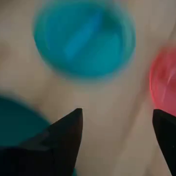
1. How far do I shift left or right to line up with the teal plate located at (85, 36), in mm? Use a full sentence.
Taken left-right from the claw, the teal plate located at (85, 36) is located 43 millimeters to the left.
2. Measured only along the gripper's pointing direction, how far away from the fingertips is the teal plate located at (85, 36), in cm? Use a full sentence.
Moving straight along its axis, the tool tip reaches the level of the teal plate located at (85, 36) after 16.4 centimeters.
